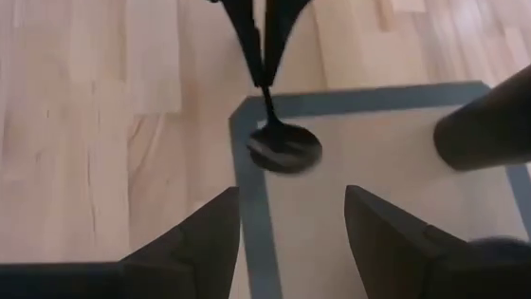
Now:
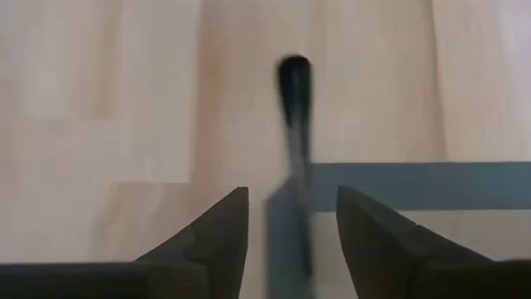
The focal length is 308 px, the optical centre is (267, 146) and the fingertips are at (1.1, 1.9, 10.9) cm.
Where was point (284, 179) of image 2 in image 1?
[243, 99]
